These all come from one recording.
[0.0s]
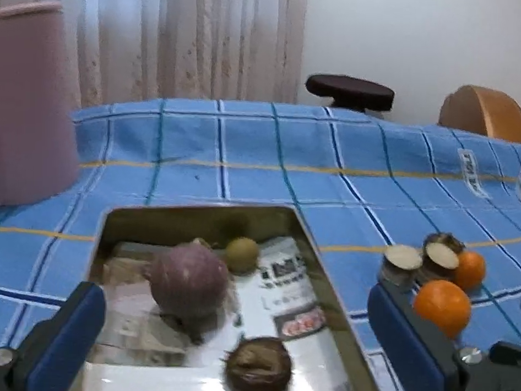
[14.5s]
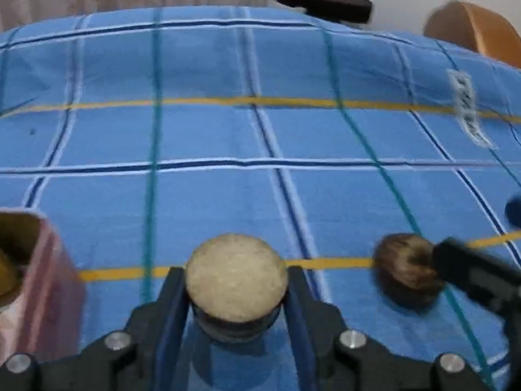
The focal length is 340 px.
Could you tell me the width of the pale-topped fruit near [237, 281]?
I'd say 3.2 centimetres.
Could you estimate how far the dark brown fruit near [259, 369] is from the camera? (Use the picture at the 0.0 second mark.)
Looks like 16.1 centimetres.
